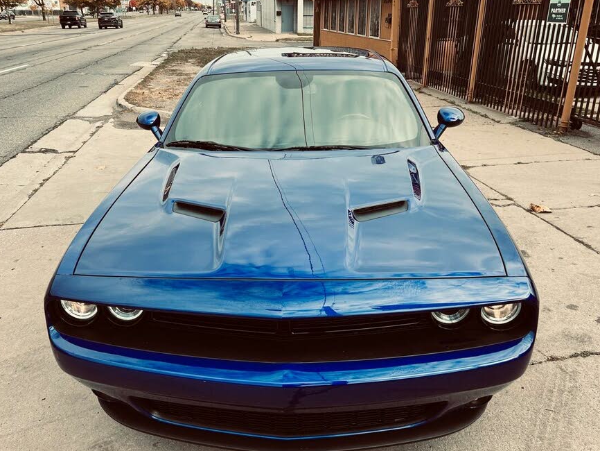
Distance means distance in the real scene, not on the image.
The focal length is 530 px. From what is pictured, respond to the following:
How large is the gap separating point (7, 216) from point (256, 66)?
119 inches

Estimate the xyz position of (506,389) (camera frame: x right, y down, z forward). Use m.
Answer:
(1.05, 0.83, 2.74)

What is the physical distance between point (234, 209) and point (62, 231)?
2914 millimetres

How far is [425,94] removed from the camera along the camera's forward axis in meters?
12.3

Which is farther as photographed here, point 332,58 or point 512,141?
point 512,141

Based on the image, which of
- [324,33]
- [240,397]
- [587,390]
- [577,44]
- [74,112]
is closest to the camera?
[240,397]

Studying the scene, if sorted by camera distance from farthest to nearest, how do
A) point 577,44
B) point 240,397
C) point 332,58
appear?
point 577,44
point 332,58
point 240,397

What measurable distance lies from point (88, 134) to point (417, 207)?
23.4ft

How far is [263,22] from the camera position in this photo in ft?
214

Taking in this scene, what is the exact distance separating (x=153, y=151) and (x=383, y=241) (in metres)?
1.80

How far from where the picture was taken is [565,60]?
7.98m

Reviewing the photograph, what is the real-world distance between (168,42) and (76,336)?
31.7 metres

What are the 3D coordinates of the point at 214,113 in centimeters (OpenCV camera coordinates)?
(-56, -73, 341)

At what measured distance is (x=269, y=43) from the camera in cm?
3221

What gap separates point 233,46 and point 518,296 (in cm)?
2727

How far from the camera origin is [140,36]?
122 ft

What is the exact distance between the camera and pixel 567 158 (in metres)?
7.01

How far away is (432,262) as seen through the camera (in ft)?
6.63

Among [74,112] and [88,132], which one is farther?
[74,112]

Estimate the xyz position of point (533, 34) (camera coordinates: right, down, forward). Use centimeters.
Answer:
(377, -308, 855)

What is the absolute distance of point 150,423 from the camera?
2050 millimetres

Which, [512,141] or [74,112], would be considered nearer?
[512,141]

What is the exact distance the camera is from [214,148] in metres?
3.17
